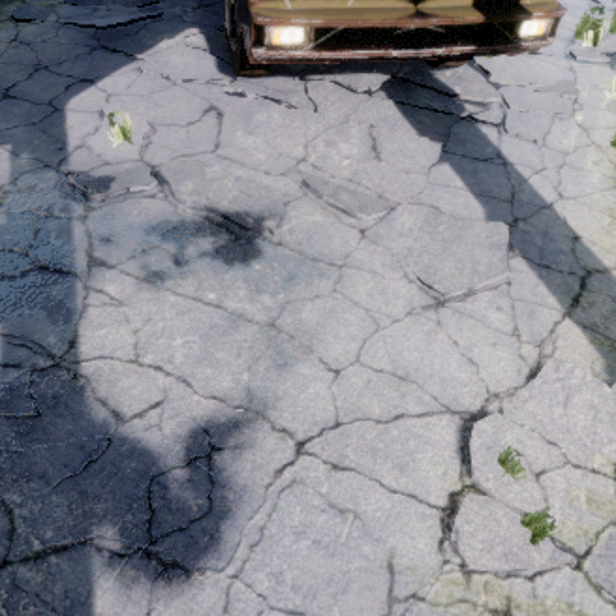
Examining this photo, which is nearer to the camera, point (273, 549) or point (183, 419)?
point (273, 549)

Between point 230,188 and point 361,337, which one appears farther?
point 230,188

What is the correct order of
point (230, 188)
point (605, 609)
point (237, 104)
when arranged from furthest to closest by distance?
1. point (237, 104)
2. point (230, 188)
3. point (605, 609)

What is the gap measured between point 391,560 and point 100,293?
2603 millimetres

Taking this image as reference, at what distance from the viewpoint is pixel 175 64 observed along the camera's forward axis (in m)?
6.53

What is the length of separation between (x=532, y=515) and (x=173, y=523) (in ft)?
6.30

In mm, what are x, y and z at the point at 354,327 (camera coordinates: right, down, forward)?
(322, 116, 4340)

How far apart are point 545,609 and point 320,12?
4404mm

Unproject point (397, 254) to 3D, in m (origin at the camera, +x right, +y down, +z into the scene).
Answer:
(0.72, -0.46, 4.87)

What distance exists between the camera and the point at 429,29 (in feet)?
16.3

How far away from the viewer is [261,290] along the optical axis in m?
4.49

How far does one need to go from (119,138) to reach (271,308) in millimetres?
2437

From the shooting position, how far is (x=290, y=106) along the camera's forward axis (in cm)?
614

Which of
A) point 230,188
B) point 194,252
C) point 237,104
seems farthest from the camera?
point 237,104

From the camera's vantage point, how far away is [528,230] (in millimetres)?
5220

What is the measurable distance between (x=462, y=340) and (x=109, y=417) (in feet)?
7.97

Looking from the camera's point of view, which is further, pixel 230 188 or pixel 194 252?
pixel 230 188

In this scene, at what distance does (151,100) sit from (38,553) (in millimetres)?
4471

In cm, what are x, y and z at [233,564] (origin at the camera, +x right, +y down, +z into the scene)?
(-39, 130, 326)

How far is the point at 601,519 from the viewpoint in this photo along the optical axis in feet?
11.8

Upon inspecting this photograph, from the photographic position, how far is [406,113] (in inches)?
246

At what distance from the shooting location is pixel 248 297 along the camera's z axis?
443 centimetres

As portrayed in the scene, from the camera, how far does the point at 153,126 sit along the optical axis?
5754mm
